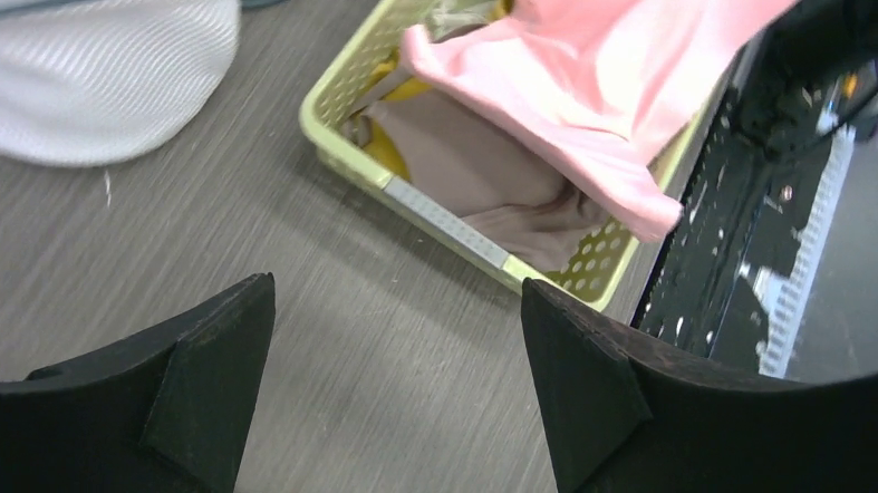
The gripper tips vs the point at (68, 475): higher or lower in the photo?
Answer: higher
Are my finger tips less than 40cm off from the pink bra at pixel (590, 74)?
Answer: yes
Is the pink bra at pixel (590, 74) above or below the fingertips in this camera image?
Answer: above
